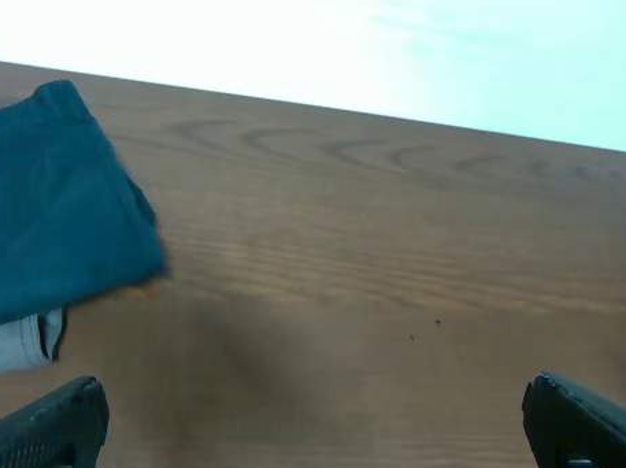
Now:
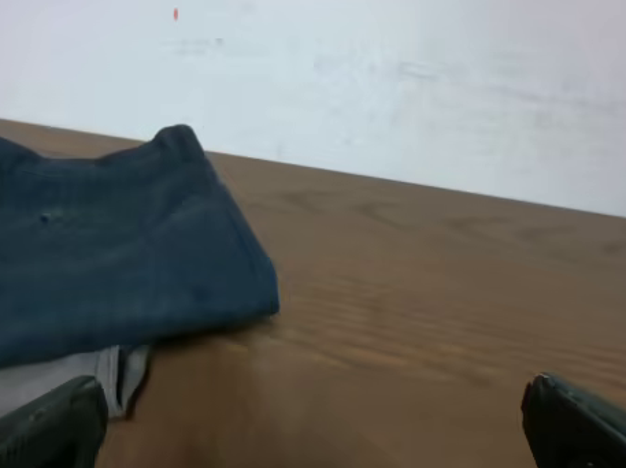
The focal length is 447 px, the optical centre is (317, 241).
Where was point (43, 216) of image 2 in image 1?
out of view
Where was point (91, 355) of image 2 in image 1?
[14, 322]
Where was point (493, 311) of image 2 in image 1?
[350, 237]
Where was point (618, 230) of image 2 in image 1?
[475, 144]
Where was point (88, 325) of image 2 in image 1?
[8, 305]
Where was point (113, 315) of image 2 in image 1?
[27, 295]
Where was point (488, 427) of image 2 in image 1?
[326, 336]
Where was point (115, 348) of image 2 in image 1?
[34, 315]
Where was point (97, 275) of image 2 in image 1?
[7, 262]
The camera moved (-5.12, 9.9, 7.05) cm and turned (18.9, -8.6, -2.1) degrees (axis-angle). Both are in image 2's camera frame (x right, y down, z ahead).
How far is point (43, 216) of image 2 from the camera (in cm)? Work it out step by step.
Same point in image 1: out of view, so can't triangulate
Estimated depth ≈ 31.9 cm
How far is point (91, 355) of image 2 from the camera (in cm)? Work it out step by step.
Same point in image 1: (14, 322)
Lens distortion: small
Without the rotation = (14, 322) rotated by (-18.9, 8.6, 2.1) degrees = (71, 464)
Parallax in y = 464 - 355 = 109 px
Pixels from centre = 464 - 241 = 223 px
Depth = (focal length · move down - pixels from centre · move ahead) / parallax = (447 · 9.9 - 223 · 7.05) / 109 = (4425.3 - 1572.15) / 109 = 2853.15 / 109 = 26.2 cm
